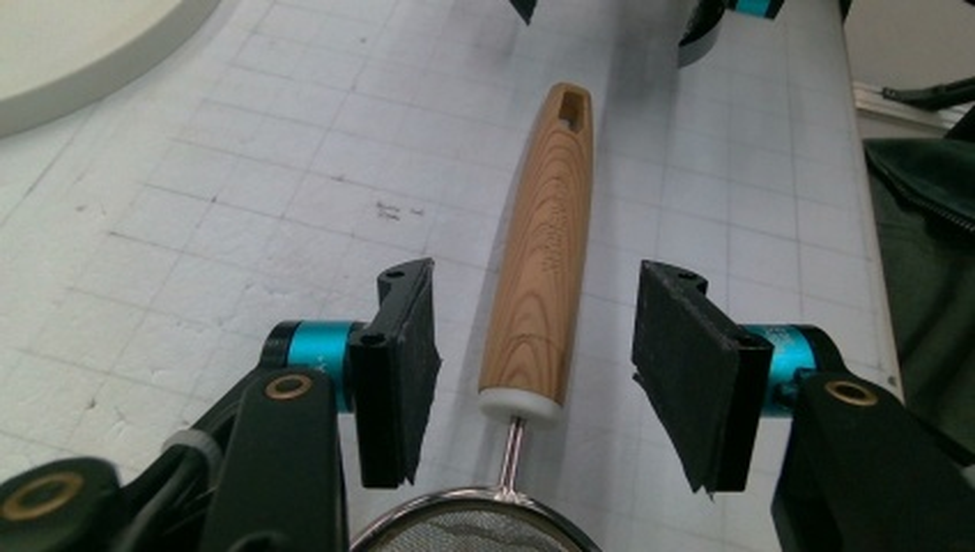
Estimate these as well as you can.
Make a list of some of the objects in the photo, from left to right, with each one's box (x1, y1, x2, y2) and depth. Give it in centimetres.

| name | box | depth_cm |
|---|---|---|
| strainer with wooden handle | [352, 83, 598, 552] | 11.8 |
| dark green fabric | [865, 140, 975, 451] | 28.4 |

